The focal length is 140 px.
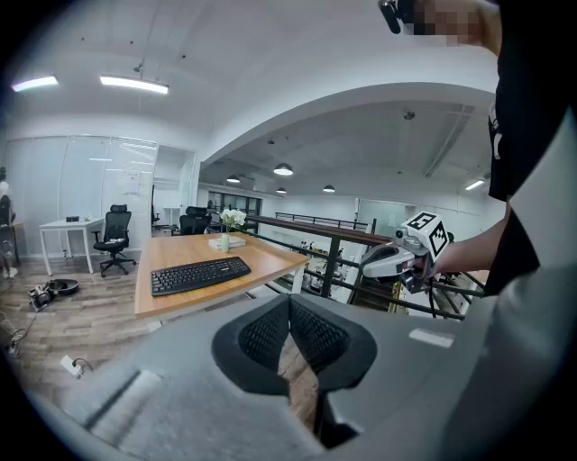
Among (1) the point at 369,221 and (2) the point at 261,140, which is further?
(1) the point at 369,221

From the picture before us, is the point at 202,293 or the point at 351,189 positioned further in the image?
the point at 351,189

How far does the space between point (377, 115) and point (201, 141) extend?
4.002m

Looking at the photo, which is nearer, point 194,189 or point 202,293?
point 202,293

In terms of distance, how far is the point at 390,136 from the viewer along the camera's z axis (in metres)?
2.395

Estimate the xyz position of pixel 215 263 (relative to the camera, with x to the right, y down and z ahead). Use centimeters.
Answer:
(-36.1, 17.6, 62.4)

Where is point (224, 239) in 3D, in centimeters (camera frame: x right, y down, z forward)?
(-43.2, 7.3, 88.1)

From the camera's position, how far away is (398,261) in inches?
8.25

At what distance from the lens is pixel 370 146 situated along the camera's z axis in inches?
119.85

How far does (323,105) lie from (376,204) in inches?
231.45

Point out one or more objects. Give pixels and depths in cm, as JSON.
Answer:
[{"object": "keyboard", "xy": [199, 275], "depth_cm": 51.5}]

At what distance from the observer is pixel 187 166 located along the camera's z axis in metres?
3.123

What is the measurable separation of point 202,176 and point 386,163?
7.086 metres

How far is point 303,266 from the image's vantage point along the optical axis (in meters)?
1.013

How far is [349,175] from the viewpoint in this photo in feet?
17.042

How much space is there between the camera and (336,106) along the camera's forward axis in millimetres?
1030

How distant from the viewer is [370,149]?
3.201 metres

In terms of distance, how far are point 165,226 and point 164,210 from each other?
65.2 cm
